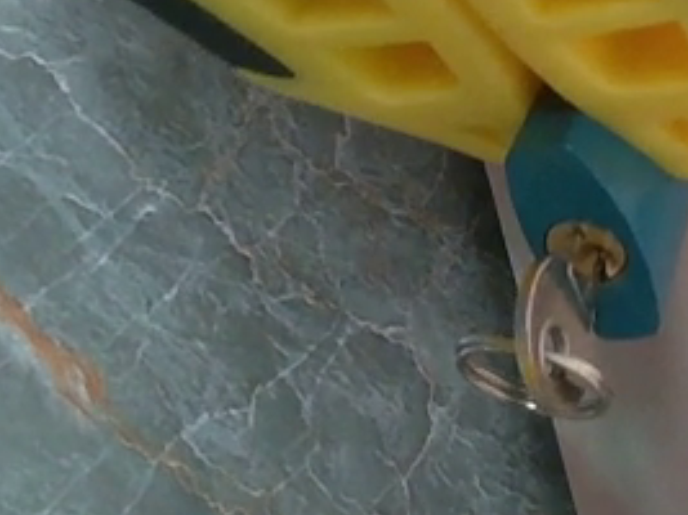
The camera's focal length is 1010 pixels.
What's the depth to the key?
3.7 inches or so.
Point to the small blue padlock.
(x=604, y=207)
